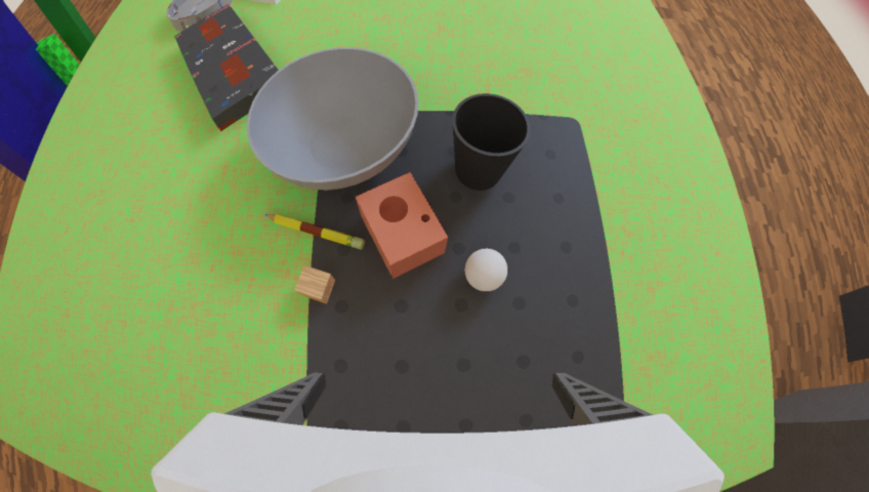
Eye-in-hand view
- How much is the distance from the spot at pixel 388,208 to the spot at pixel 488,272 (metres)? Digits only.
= 0.114
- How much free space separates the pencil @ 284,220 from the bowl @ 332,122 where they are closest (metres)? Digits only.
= 0.036
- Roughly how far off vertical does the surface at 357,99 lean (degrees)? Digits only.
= 50
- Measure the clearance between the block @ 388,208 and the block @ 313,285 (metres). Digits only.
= 0.051
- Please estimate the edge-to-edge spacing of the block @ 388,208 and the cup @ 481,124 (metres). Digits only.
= 0.048
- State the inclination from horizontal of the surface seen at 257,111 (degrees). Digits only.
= 78
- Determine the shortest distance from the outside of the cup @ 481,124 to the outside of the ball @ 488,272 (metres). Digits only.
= 0.071
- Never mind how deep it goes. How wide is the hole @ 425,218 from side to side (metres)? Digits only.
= 0.008
